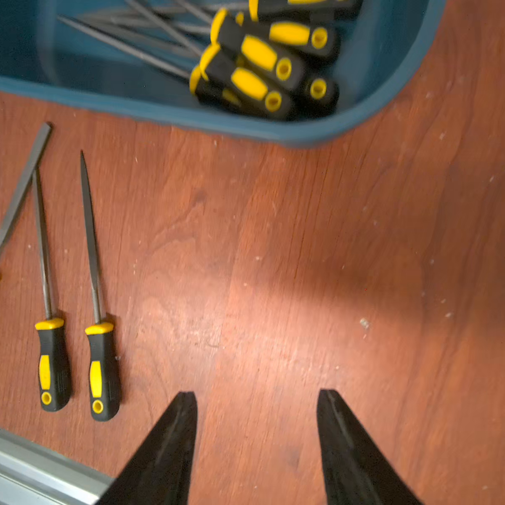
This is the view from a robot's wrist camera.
fingertip-to-shallow teal plastic storage box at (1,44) lateral offset: 6.3 inches left
TCP advance needed to reach the shallow teal plastic storage box: 5.6 inches
Hand cam up/down from the gripper's centerline for the shallow teal plastic storage box: up
